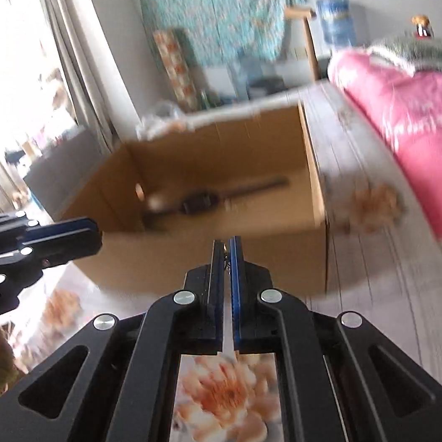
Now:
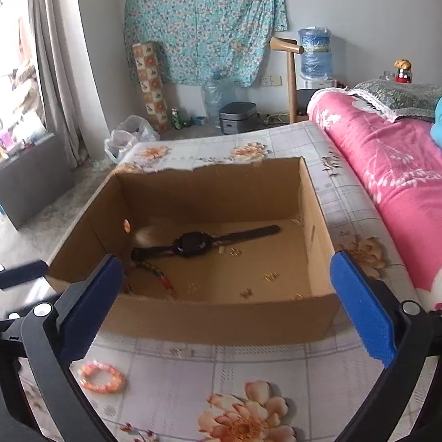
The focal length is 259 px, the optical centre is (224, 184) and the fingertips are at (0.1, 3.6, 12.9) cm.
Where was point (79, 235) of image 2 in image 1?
[87, 196]
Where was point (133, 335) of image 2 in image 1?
[133, 291]
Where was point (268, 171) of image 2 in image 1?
[268, 123]
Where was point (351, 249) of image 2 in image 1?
[364, 198]
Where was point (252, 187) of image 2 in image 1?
[254, 141]
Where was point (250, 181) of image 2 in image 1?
[251, 135]
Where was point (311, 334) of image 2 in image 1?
[306, 287]
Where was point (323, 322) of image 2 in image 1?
[318, 272]
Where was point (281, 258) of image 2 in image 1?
[289, 209]
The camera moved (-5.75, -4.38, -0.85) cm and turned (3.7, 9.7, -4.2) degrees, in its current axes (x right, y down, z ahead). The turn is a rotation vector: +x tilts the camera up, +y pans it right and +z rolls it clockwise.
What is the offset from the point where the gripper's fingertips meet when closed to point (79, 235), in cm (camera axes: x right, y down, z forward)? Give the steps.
Same point in image 1: (87, 196)
Lens distortion: noticeable, but triangulation still works here
With the camera's turn undone = (87, 196) rotated by (-3.7, -9.7, 4.2) degrees = (23, 202)
Shift in x = 23 - 79 = -56 px
Pixels from centre = 23 - 224 = -201 px
Depth = (focal length * move right - pixels from centre * move ahead) / shift = (259 * (-5.75) - (-201) * (-0.85)) / (-56) = (-1489.25 - 170.85) / (-56) = -1660.1 / (-56) = 29.6 cm
Right of the camera ≈ -18.9 cm
Down from the camera ≈ 6.7 cm
From the fingertips = (right, down, depth) - fingertips = (-18.9, 6.7, 29.6) - (0.1, 3.6, 12.9) = (-19.0, 3.1, 16.7) cm
Would the fingertips close on that exact spot? no
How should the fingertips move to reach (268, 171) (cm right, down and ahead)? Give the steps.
Same point in image 1: (268, 123)
Lens distortion: small
With the camera's turn undone = (268, 123) rotated by (-3.7, -9.7, 4.2) degrees = (227, 143)
Shift in x = 227 - 268 = -41 px
Pixels from centre = 227 - 224 = 3 px
Depth = (focal length * move right - pixels from centre * move ahead) / shift = (259 * (-5.75) - 3 * (-0.85)) / (-41) = (-1489.25 - (-2.55)) / (-41) = -1486.7 / (-41) = 36.3 cm
Right of the camera = (x - centre x) * depth / focal length = (268 - 224) * 36.3 / 259 = 6.2 cm
Down from the camera = (y - centre y) * depth / focal length = (171 - 184) * 36.3 / 259 = -1.8 cm
From the fingertips = (right, down, depth) - fingertips = (6.2, -1.8, 36.3) - (0.1, 3.6, 12.9) = (6.1, -5.4, 23.4) cm
Would the fingertips close on that exact spot? no
